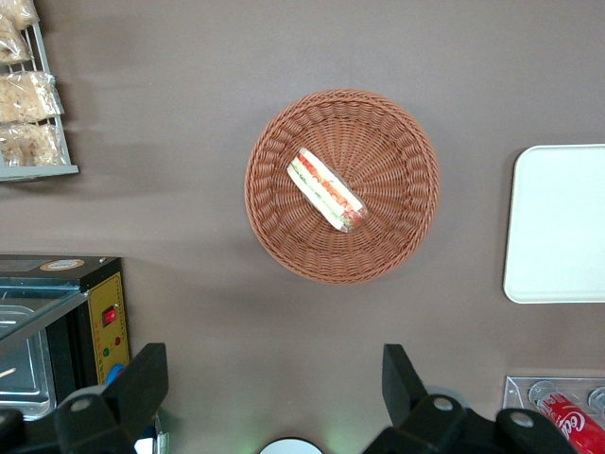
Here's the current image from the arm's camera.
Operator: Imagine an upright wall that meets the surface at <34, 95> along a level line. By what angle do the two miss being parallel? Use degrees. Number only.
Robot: 86
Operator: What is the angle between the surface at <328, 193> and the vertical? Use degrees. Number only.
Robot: 50
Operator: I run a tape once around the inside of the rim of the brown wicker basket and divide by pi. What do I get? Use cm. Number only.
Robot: 27.5
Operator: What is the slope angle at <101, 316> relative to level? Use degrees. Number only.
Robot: 89
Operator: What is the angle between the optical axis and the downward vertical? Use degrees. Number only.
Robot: 11
